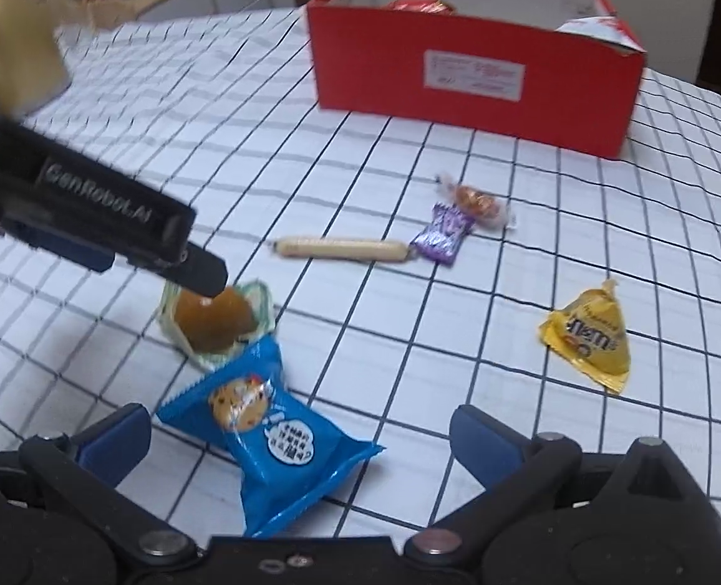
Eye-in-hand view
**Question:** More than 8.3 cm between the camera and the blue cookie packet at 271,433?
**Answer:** yep

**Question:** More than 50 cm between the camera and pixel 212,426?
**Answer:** nope

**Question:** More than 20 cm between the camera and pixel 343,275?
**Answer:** yep

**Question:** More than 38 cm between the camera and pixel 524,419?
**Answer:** nope

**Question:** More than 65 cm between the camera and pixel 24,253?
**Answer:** nope

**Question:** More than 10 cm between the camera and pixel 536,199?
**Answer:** yep

